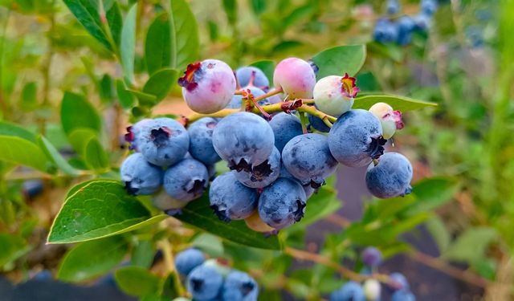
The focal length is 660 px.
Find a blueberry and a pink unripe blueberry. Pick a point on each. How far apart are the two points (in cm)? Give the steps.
Blueberry: at (243, 140), depth: about 16.7 cm
Pink unripe blueberry: at (208, 86), depth: about 17.6 cm
Difference across the image: about 1.8 cm
Depth difference = 17.6 - 16.7 = 0.9 cm
Straight-line distance = sqrt(difference across the image^2 + depth difference^2) = sqrt(1.8^2 + 0.9^2) = 2.0 cm
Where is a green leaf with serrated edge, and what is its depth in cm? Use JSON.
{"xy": [99, 213], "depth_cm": 19.1}
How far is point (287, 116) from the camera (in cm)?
18.7
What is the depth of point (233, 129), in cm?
17.0
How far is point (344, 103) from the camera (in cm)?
17.5
